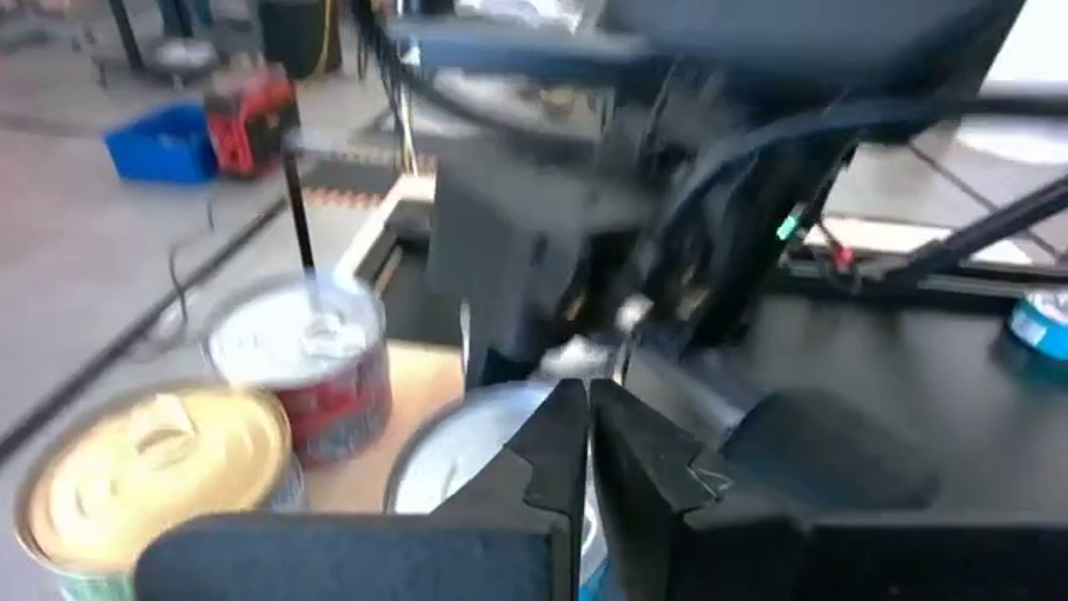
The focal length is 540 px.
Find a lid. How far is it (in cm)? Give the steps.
Location: (291, 334)
Endpoints: (211, 332), (381, 332)
Size in pixels = 381 - 211 = 170 px
Physical size ≈ 8.2 cm
Distance from the camera = focal length × physical size / size in pixels = 540 × 8.2 / 170 = 26.0 cm
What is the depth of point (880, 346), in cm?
46.5
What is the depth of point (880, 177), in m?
2.907
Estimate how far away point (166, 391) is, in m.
0.232
